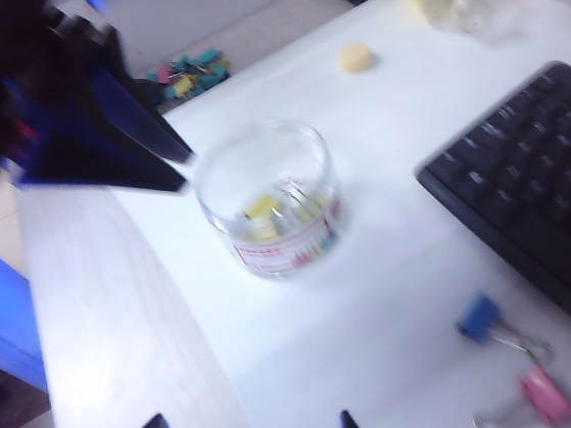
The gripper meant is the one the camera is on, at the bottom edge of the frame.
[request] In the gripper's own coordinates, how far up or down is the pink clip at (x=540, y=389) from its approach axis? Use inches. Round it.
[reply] 5 down
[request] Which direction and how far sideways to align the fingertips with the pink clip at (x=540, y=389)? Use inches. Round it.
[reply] 5 right
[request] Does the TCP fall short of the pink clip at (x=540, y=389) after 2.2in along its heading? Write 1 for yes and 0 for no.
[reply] 1
